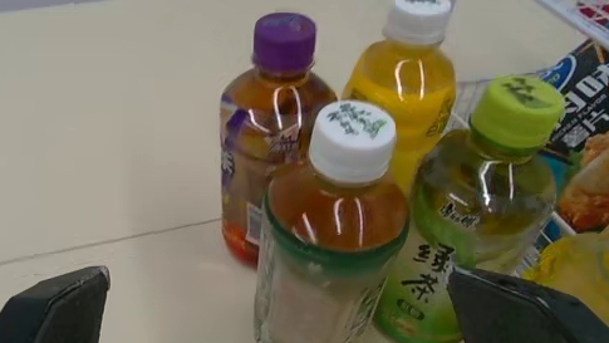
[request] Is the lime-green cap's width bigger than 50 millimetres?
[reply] No.
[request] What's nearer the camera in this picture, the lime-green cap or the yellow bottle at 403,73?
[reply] The lime-green cap.
